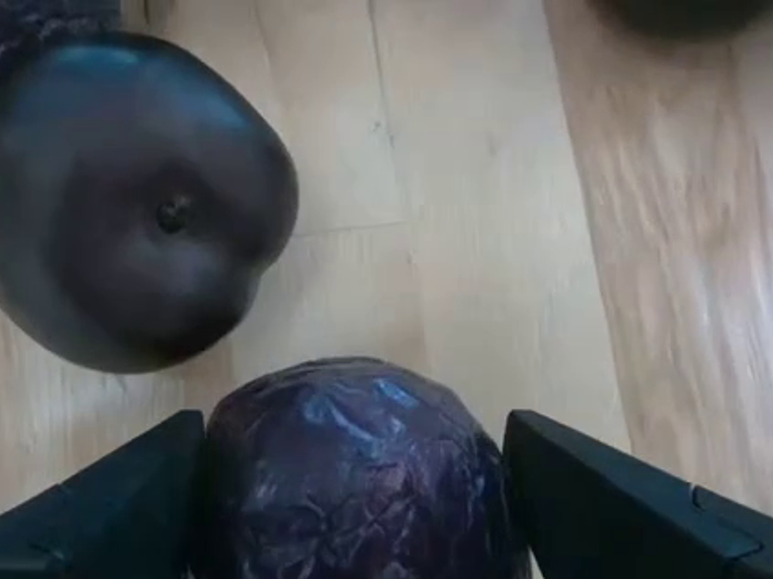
Q: Determine the physical width of the smooth dark plum @ (127, 198).
A: About 5.0 centimeters
Q: Let me check the distance from the smooth dark plum @ (127, 198) to the wrinkled purple plum @ (359, 503).
A: About 5.5 centimeters
